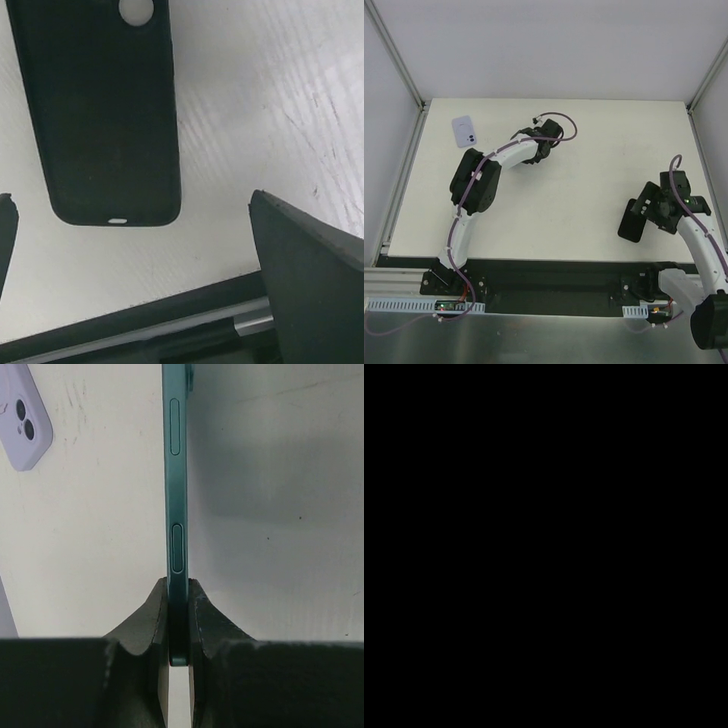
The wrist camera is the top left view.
[request] Quick one: fingertip distance to the empty black case at (93, 74) (mm)? Digits only.
[reply] 79
